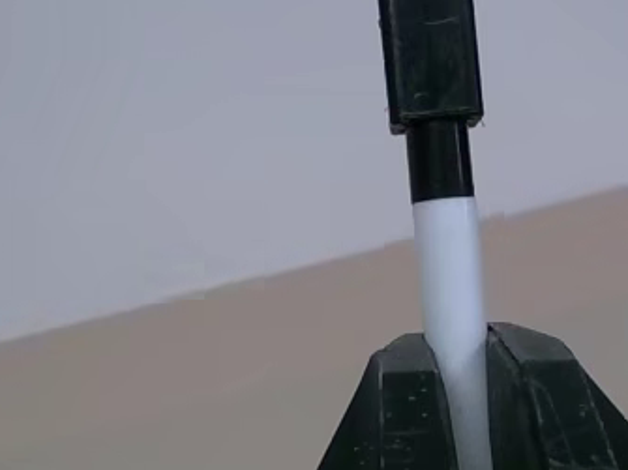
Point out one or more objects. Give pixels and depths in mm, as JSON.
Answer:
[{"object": "thin black-capped marker", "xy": [432, 100], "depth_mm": 95}]

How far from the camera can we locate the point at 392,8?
97 mm

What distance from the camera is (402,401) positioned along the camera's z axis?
75 mm

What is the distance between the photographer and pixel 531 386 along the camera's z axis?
2.88 inches

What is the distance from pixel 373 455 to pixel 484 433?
2.4 cm

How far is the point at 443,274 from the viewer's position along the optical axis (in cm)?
9.3

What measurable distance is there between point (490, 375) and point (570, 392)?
0.01 metres

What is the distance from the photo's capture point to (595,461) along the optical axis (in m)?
0.06

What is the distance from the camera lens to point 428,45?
0.10 m

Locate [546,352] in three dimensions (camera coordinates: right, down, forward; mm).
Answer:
(26, 13, 81)

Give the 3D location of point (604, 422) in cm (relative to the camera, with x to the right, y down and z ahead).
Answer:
(2.8, 1.8, 6.9)

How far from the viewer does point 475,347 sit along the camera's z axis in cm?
9.1

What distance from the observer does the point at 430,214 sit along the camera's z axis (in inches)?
3.69
